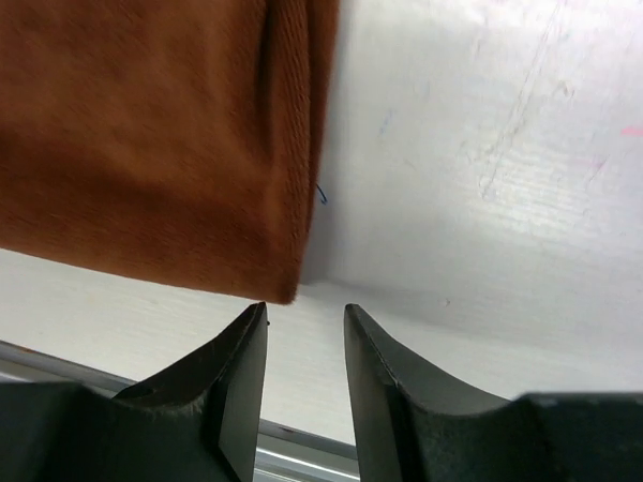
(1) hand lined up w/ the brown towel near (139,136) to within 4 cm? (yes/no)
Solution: No.
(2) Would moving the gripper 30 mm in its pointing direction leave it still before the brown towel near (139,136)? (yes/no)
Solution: Yes.
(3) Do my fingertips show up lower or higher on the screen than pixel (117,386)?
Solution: Higher.
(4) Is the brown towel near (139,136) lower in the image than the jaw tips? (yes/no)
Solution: No.
